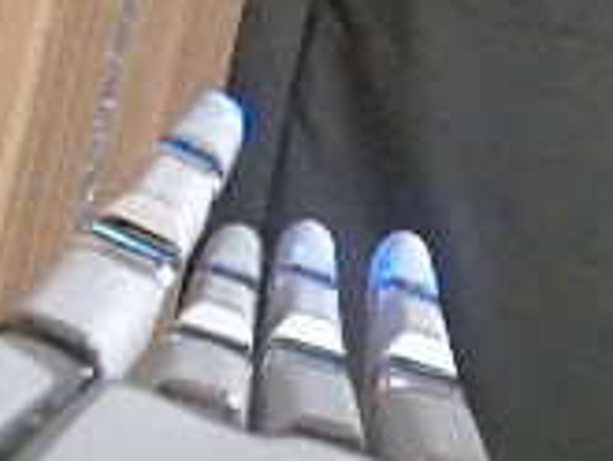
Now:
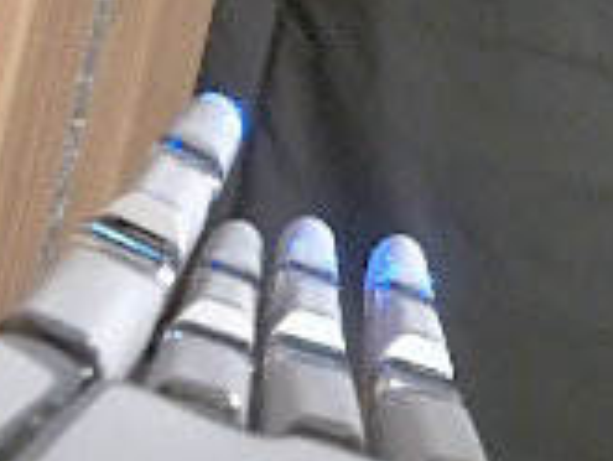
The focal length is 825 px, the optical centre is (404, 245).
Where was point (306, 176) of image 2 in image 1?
[341, 168]
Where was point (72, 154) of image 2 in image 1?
[103, 136]
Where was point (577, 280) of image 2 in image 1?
out of view
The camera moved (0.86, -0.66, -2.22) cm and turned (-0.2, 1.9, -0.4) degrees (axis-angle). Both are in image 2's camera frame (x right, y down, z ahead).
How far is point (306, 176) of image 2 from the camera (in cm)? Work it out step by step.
Match in image 1: (341, 168)
Lens distortion: small, but non-square pixels can throw off triangulation
Depth ≈ 62.7 cm
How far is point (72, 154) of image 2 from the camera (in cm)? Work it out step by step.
Match in image 1: (103, 136)
Lens distortion: small, but non-square pixels can throw off triangulation
Depth ≈ 34.8 cm
